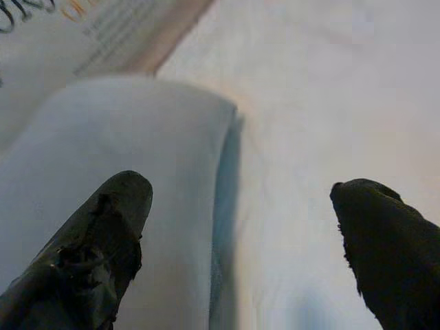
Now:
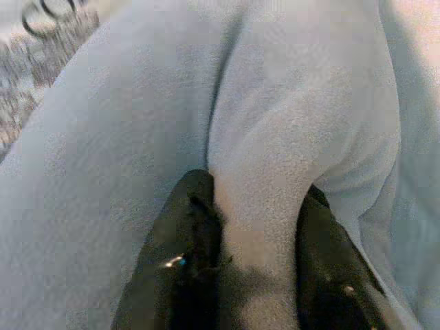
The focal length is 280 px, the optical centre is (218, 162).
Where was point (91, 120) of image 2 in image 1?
out of view
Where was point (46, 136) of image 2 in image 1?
out of view
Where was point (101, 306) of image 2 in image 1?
out of view
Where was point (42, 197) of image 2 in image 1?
out of view
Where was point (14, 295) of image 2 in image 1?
out of view
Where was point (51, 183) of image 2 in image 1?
out of view
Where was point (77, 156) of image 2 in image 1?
out of view
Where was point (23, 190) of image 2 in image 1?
out of view
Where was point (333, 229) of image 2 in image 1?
on the gripper
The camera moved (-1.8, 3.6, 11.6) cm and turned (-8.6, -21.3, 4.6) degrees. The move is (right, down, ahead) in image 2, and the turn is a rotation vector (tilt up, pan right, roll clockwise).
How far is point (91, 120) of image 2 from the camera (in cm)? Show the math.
In image 1: out of view, so can't triangulate
Estimated depth ≈ 8.9 cm
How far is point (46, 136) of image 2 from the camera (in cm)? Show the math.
In image 1: out of view, so can't triangulate
Estimated depth ≈ 8.8 cm
